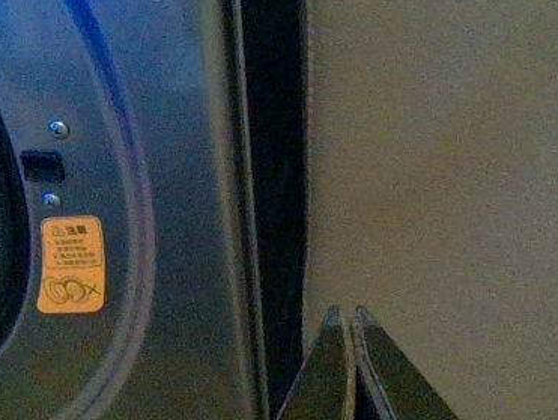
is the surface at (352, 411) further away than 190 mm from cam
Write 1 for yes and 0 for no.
0
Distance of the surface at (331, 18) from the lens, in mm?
244 mm
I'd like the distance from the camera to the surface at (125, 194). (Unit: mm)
274 mm
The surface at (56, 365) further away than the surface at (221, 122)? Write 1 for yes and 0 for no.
1
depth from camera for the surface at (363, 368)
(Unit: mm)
83 mm
